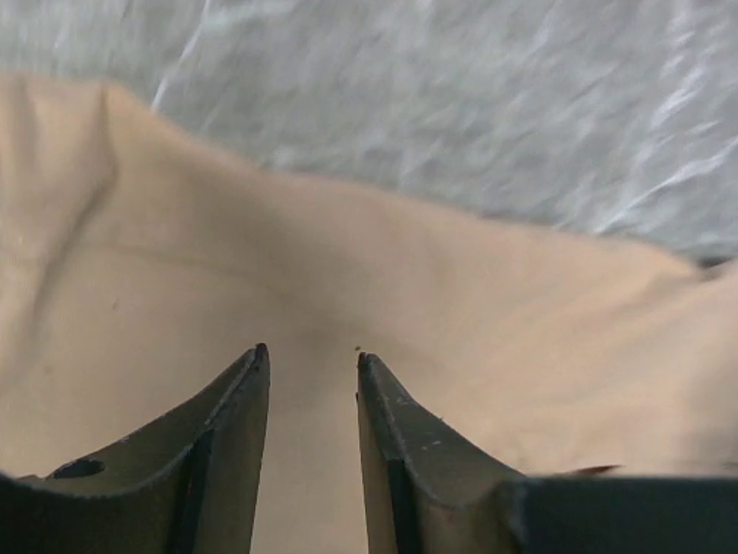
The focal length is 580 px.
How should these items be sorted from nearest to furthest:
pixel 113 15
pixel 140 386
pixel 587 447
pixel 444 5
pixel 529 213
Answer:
pixel 113 15, pixel 140 386, pixel 444 5, pixel 529 213, pixel 587 447

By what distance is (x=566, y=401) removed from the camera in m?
0.270

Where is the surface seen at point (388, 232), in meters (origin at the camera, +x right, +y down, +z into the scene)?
(0.007, -0.016, 0.208)

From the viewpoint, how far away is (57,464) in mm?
168

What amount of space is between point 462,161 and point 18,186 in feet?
0.483

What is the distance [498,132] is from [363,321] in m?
0.088

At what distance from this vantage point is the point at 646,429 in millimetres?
302

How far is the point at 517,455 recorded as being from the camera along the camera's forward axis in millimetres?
260

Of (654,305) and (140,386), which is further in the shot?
(654,305)

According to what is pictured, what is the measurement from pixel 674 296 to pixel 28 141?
0.283 metres

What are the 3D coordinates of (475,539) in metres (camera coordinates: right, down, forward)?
(0.007, 0.017, 0.038)

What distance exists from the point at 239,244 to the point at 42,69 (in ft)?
0.239

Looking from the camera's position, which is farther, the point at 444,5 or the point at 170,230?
the point at 444,5

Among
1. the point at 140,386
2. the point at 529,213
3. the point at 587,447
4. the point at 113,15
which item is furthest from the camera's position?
the point at 587,447

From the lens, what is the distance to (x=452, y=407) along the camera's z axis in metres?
0.239

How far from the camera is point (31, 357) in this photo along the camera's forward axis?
0.525ft

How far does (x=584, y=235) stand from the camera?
25.6cm

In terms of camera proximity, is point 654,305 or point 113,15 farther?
point 654,305

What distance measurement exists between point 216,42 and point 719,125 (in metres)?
0.241

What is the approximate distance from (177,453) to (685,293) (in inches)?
11.23

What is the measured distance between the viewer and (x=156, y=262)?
17.3cm

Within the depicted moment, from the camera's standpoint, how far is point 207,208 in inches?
6.97

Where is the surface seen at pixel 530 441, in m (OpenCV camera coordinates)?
(0.073, 0.074, 0.263)
